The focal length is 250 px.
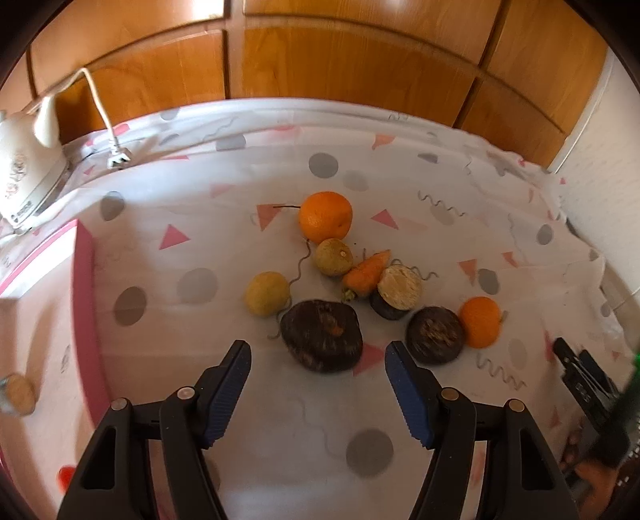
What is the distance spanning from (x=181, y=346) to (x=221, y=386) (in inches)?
2.77

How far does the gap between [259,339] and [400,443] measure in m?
0.11

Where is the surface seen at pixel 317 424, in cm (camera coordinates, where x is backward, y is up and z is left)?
(-12.1, -8.1, 0.0)

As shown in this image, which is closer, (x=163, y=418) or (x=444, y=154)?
(x=163, y=418)

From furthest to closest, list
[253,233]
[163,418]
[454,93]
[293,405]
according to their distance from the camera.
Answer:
1. [454,93]
2. [253,233]
3. [293,405]
4. [163,418]

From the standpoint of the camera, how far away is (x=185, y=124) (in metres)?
0.25

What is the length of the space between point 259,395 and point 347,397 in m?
0.05

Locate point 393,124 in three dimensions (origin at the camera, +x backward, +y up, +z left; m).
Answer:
(-0.292, 0.222, -0.108)

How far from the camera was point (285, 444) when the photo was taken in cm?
11.2

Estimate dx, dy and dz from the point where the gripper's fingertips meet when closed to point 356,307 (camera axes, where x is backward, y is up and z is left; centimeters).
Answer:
(-3.3, 1.6, -2.6)

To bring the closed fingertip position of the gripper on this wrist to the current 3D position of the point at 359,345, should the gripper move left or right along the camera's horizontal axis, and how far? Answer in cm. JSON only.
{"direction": "right", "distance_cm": 2.3}

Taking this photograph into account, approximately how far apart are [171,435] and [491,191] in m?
0.39

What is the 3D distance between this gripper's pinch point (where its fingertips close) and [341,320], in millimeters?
18

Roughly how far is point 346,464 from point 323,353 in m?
0.07

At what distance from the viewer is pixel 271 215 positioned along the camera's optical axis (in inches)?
7.65

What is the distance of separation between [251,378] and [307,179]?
180 millimetres

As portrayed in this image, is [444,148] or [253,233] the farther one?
[444,148]

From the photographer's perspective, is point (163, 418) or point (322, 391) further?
point (322, 391)

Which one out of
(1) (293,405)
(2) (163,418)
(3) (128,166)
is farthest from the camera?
(3) (128,166)

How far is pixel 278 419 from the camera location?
4.69 inches

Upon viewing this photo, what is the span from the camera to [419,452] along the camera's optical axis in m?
0.12

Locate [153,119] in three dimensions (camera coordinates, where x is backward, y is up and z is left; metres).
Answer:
(-0.232, 0.223, 0.232)

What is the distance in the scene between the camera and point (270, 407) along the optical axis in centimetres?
12.2

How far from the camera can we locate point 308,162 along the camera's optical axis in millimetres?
225

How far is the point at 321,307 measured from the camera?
0.14 m

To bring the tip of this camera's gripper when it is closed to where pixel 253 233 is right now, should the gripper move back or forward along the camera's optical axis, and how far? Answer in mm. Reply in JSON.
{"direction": "forward", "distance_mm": 52}

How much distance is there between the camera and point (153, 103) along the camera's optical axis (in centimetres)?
22.7
